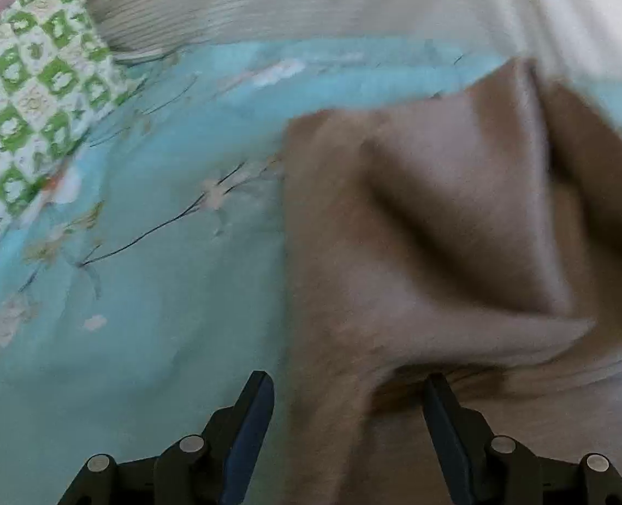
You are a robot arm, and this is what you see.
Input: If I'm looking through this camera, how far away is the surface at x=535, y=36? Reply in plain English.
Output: The surface at x=535, y=36 sits about 32 cm away.
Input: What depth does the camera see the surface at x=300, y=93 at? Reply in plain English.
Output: It's about 29 cm away.
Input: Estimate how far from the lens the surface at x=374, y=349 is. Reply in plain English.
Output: Approximately 11 cm.
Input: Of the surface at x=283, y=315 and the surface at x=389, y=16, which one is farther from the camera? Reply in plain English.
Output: It would be the surface at x=389, y=16.
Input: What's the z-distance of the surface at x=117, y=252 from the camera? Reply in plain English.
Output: 20 cm or so.
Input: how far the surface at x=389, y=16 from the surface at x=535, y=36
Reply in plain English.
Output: Approximately 21 cm.
